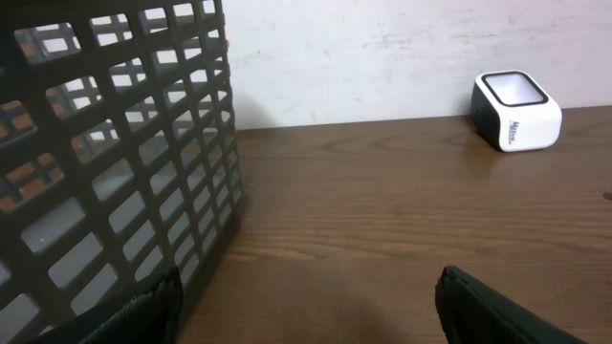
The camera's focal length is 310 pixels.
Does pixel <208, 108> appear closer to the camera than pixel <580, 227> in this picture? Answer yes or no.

yes

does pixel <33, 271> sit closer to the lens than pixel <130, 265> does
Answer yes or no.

yes

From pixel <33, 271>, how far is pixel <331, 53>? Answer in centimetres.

roughly 51.7 cm

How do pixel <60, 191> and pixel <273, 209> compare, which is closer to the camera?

pixel <60, 191>

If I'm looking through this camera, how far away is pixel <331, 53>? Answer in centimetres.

roughly 55.0 cm

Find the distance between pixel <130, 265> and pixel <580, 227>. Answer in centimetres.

roughly 41.2 cm

